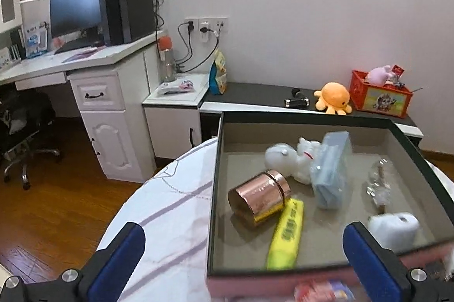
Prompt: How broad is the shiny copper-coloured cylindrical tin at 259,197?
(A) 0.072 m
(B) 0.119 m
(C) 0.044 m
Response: (C) 0.044 m

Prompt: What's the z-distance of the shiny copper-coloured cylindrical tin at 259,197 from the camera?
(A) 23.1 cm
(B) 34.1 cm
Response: (A) 23.1 cm

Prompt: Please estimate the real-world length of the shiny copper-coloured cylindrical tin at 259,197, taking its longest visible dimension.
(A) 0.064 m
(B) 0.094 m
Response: (A) 0.064 m

